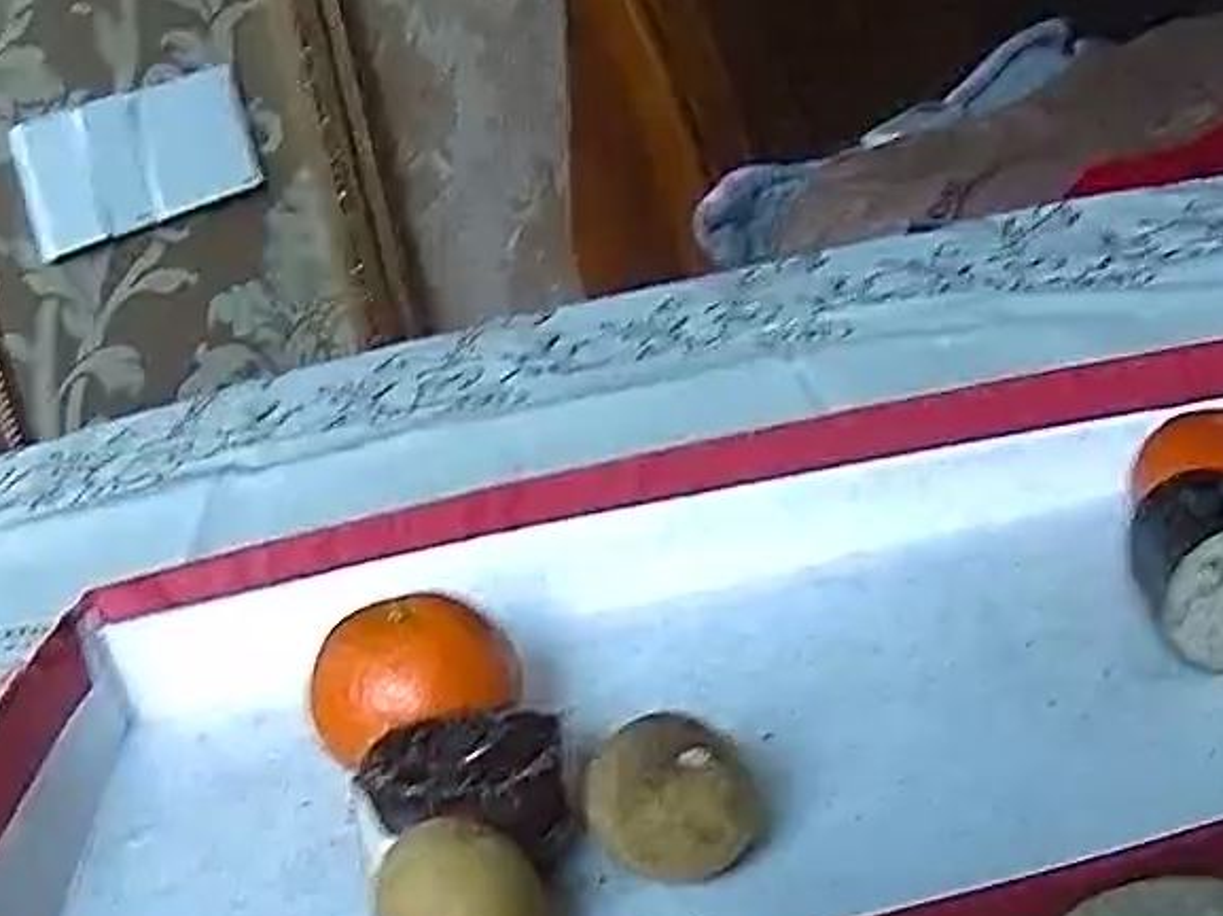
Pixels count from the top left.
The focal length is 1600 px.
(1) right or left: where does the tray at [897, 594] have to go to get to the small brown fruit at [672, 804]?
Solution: Left
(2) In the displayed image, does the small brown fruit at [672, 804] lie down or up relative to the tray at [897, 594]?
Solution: Down
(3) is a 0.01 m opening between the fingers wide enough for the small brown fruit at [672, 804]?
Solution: No
